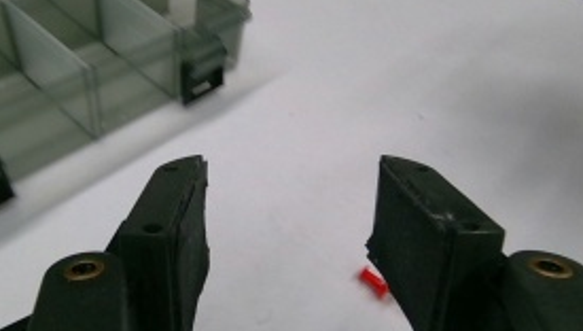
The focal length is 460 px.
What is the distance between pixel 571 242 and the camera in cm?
23.3

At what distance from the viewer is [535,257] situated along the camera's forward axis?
0.252 feet

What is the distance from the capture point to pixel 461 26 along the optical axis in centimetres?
36.4

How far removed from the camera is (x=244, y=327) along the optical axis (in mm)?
167

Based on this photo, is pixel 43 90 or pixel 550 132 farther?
pixel 550 132

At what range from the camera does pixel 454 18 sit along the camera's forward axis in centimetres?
37.1

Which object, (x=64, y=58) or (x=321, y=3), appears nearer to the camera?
(x=64, y=58)

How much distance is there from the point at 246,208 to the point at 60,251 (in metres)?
0.08

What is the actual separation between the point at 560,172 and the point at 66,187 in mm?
260

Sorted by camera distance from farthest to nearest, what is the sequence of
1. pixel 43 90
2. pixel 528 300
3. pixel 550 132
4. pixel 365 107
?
pixel 550 132, pixel 365 107, pixel 43 90, pixel 528 300

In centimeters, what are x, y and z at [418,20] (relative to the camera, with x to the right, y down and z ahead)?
(9.4, -10.8, 35.8)

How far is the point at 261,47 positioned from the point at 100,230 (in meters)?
0.16

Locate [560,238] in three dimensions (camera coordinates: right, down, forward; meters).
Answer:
(0.133, 0.037, 0.234)

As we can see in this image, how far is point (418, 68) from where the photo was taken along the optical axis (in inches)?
12.26

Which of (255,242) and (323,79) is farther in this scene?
(323,79)

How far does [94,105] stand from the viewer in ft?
0.64

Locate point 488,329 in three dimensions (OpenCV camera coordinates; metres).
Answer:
(0.034, 0.028, 0.080)

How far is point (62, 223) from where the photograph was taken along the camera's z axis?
18.0 centimetres

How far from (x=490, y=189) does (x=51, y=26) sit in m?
0.24

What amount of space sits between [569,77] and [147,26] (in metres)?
0.29

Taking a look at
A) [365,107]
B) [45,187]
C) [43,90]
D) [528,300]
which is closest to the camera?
[528,300]

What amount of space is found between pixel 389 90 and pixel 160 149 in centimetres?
14.6

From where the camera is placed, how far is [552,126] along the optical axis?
0.30m
